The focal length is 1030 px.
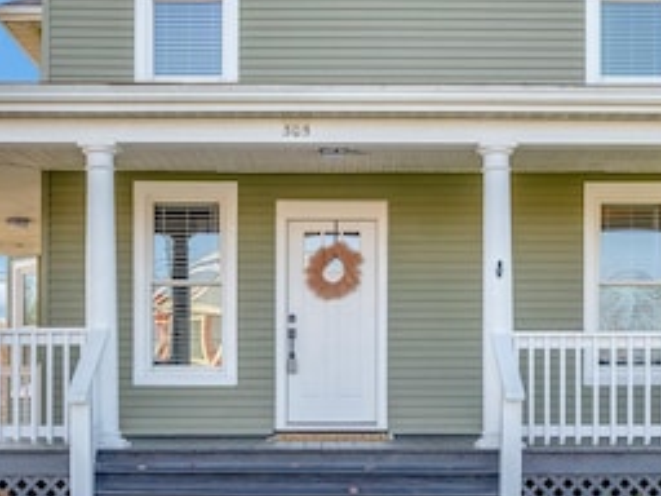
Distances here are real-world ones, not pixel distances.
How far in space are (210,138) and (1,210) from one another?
545 centimetres

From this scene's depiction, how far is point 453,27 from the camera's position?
9.87 meters

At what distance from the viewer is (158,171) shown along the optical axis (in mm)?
9812

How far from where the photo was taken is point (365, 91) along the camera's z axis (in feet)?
26.1

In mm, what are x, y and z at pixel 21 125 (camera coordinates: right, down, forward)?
(-2443, -973, 8235)

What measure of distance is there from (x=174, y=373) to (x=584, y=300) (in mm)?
3967

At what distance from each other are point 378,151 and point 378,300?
5.73 ft

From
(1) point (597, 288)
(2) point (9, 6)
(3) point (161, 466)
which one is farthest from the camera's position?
(2) point (9, 6)

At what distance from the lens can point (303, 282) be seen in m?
9.88

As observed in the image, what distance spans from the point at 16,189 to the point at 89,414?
4147mm

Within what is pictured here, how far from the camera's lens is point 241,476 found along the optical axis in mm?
7931

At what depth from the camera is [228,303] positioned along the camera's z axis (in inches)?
387

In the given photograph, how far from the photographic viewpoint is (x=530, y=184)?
32.5ft

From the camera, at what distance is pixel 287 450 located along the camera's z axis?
824 cm

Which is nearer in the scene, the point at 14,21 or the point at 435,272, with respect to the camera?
the point at 435,272

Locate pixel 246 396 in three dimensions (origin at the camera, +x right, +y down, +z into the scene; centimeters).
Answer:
(-79, 141, 979)

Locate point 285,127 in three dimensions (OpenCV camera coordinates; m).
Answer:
(-0.36, -0.95, 8.19)

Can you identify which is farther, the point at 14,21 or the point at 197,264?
the point at 14,21

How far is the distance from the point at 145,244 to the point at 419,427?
3.14m

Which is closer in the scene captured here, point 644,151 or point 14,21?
point 644,151

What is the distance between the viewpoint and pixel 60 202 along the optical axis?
9809 mm

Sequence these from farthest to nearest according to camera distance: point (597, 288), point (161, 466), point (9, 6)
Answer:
point (9, 6)
point (597, 288)
point (161, 466)

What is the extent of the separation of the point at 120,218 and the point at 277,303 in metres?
1.71
